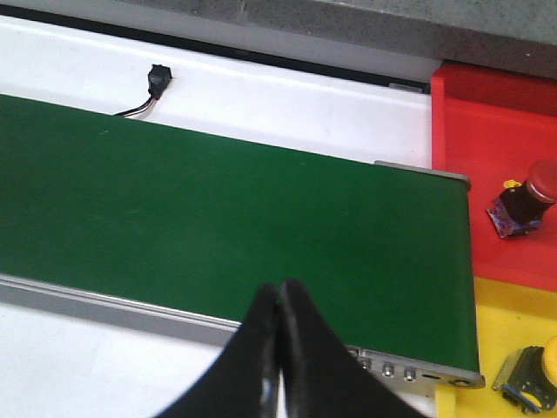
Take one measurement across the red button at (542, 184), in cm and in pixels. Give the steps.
Physical span ≈ 3.4 cm
Opposite edges: (542, 159), (542, 200)
Span in pixels = 200 − 159 = 41 px
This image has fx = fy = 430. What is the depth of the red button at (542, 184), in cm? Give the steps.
Depth = focal length × physical span / span in pixels = 430 × 3.4 / 41 = 35.7 cm
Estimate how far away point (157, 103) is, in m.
0.464
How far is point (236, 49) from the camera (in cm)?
51.1
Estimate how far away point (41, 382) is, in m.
0.311
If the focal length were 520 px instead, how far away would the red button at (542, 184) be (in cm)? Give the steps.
Depth = focal length × physical span / span in pixels = 520 × 3.4 / 41 = 43.1 cm
